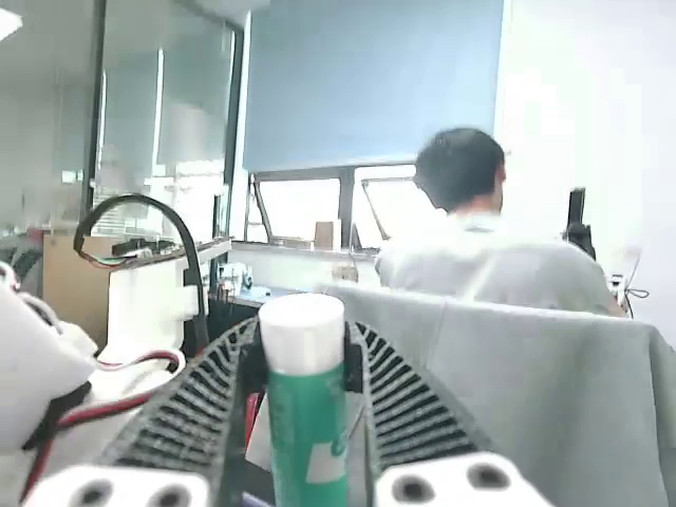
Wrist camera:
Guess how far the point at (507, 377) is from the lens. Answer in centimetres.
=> 51.9
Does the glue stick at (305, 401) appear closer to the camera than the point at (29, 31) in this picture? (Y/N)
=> Y
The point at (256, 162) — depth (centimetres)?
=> 246.7
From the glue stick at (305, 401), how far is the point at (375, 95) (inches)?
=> 80.6
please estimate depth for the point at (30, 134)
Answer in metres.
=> 2.070
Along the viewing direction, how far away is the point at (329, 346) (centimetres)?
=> 12.0
